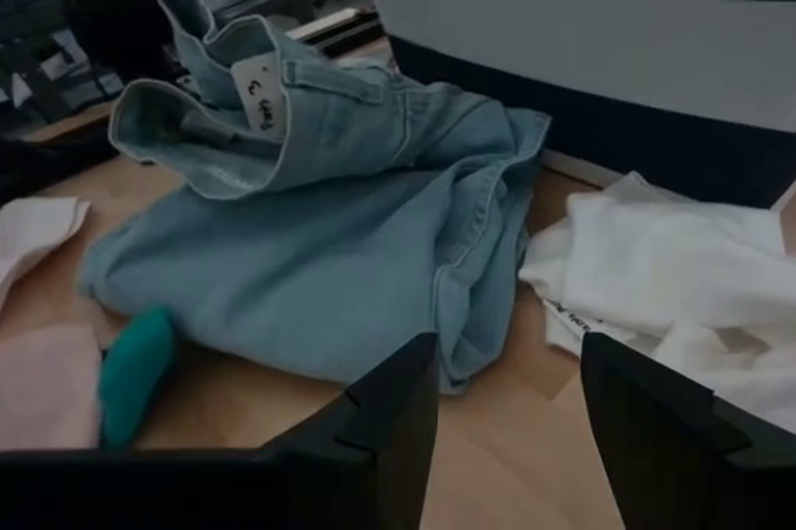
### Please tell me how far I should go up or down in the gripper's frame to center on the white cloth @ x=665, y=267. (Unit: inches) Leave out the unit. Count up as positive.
-1.6

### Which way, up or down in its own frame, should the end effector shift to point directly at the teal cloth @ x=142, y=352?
down

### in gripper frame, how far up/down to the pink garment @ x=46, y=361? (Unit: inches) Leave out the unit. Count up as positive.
-3.8

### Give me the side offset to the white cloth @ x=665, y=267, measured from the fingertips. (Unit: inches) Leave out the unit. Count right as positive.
4.1

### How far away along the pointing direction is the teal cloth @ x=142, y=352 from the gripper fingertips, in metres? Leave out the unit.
0.136

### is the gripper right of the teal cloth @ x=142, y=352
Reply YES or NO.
YES.

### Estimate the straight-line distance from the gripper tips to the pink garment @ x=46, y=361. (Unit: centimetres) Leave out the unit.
31.6

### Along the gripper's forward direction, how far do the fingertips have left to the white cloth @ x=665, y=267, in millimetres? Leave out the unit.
158

